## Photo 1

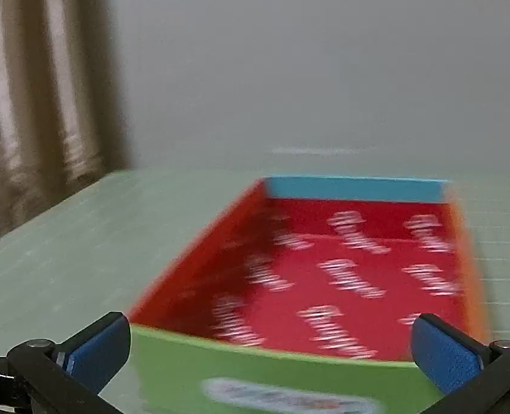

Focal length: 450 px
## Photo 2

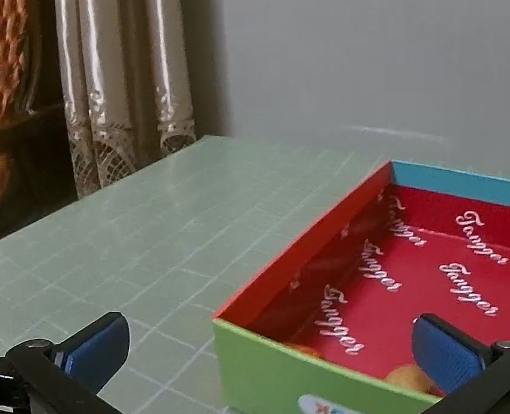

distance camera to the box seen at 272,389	186 millimeters
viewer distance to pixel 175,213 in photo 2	445 millimeters
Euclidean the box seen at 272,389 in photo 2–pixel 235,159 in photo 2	439 millimeters
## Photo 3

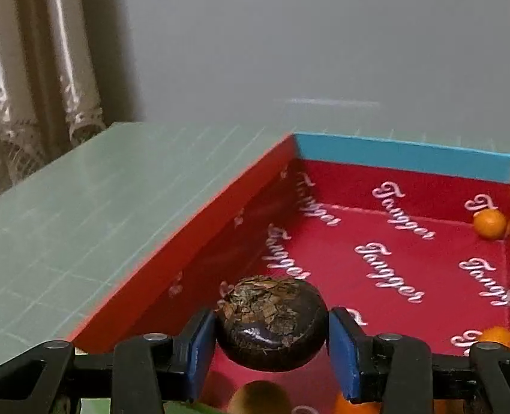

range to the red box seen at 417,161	310 millimeters
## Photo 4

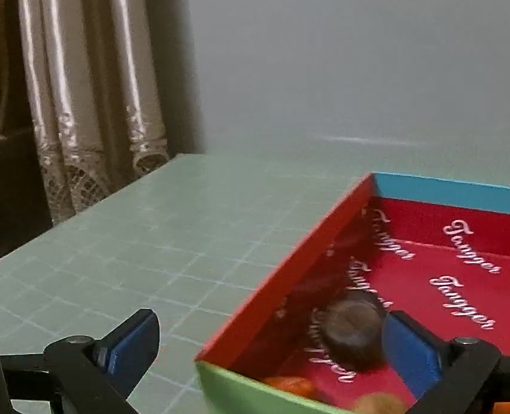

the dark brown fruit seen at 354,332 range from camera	238 millimeters
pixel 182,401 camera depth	229 millimeters
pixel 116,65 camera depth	689 millimeters
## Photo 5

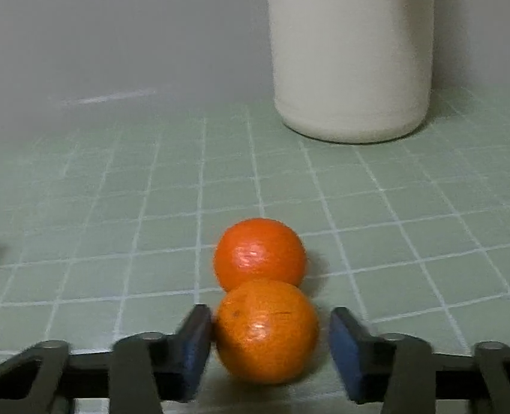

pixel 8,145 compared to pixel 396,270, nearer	pixel 396,270
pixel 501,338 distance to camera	171 millimeters
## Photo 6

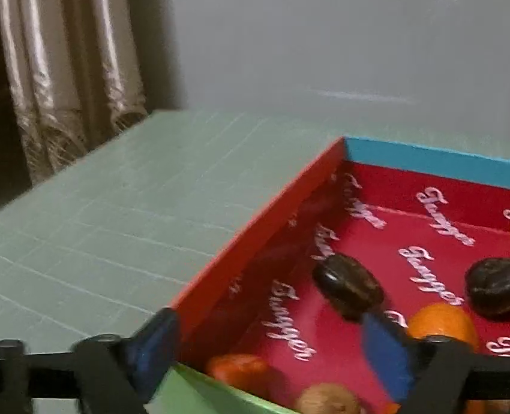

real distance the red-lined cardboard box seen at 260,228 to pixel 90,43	551 millimeters
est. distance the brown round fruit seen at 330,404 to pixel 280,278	116 millimeters
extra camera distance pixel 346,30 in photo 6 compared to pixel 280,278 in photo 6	270 millimeters
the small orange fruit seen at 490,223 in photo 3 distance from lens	282 millimeters
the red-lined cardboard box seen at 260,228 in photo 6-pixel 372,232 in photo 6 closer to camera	the red-lined cardboard box seen at 260,228 in photo 6
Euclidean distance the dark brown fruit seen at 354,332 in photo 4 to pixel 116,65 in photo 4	612 millimeters
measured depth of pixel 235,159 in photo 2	599 millimeters
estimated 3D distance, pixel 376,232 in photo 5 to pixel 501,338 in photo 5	96 millimeters
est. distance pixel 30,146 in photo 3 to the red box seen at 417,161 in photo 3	568 millimeters
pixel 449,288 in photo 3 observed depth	250 millimeters
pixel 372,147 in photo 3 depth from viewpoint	321 millimeters
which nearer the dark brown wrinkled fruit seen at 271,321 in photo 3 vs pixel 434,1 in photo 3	the dark brown wrinkled fruit seen at 271,321 in photo 3
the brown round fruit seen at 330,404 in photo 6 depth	176 millimeters
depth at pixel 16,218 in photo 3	391 millimeters
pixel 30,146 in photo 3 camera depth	631 millimeters
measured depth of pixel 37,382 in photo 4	85 millimeters
